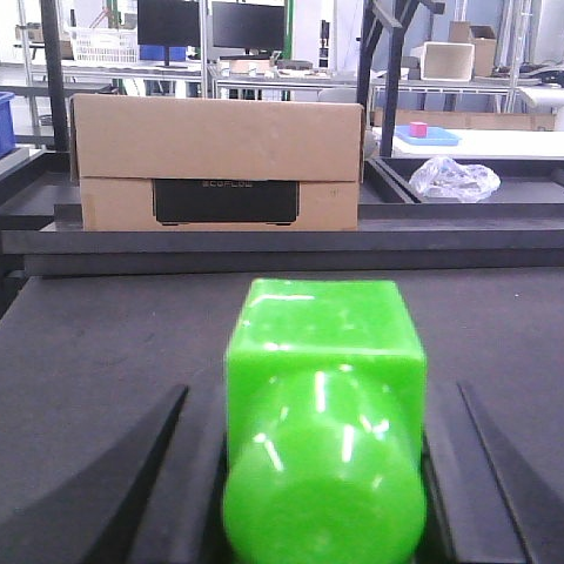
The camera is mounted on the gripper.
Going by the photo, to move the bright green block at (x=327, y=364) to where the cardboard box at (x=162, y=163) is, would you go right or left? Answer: Left
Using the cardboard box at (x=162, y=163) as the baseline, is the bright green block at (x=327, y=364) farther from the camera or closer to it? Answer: Closer
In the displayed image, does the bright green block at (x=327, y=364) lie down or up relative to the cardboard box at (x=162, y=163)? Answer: Down
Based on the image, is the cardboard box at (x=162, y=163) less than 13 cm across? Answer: No
